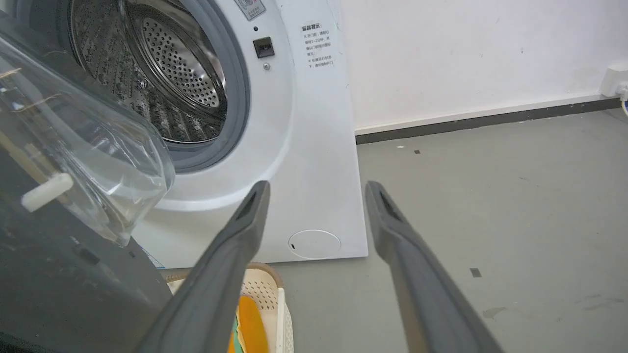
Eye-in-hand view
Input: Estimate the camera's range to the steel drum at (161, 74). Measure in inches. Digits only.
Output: 27.8
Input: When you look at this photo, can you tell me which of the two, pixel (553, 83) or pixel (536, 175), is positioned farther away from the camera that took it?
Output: pixel (553, 83)
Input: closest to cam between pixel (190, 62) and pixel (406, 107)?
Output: pixel (190, 62)
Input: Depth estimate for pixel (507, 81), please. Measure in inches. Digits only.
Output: 30.2
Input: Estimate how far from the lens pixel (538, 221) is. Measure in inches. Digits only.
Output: 21.4
